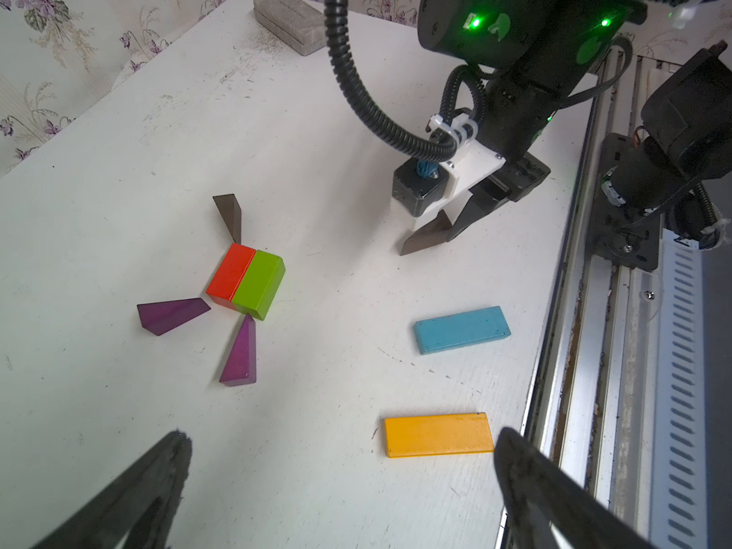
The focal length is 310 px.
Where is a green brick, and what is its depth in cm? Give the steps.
Position in the image: (254, 296)
Edge pixels: (246, 313), (273, 255)
Apparent span = √((273 - 246)² + (313 - 255)²) = 64 px
Real span ≈ 6.3 cm
Depth = focal length · real span / apparent span = 310 · 6.3 / 64 = 30.5 cm
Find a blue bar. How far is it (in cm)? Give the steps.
Position in the image: (476, 326)
Edge pixels: (416, 338), (505, 320)
Apparent span = √((505 - 416)² + (338 - 320)²) = 91 px
Real span ≈ 9.3 cm
Depth = focal length · real span / apparent span = 310 · 9.3 / 91 = 31.7 cm
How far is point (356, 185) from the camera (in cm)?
40.8
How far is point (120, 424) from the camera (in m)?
0.285
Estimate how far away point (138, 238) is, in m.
0.376
